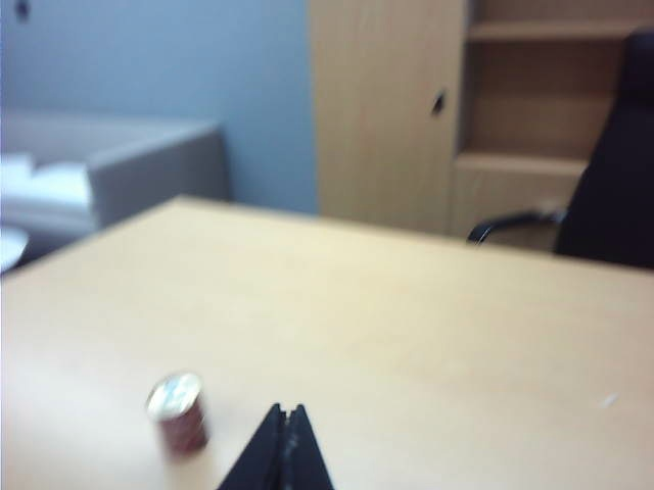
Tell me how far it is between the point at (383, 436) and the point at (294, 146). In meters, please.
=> Straight line: 1.99 m.
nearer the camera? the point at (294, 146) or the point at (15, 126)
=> The point at (294, 146).
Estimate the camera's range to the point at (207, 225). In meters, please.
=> I'd estimate 1.14 m.
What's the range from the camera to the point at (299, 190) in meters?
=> The depth is 2.46 m.
